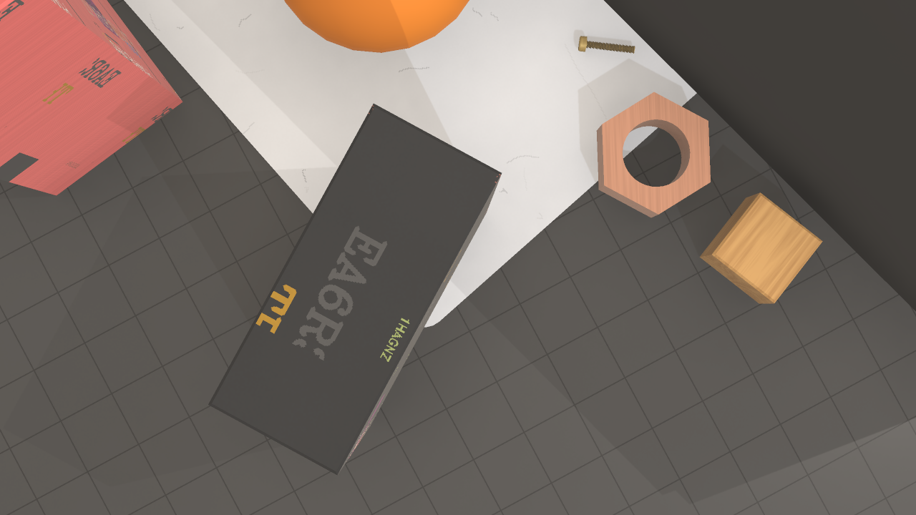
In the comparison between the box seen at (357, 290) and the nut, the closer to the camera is the box.
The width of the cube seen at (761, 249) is 31 mm.
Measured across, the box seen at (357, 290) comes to 39 mm.
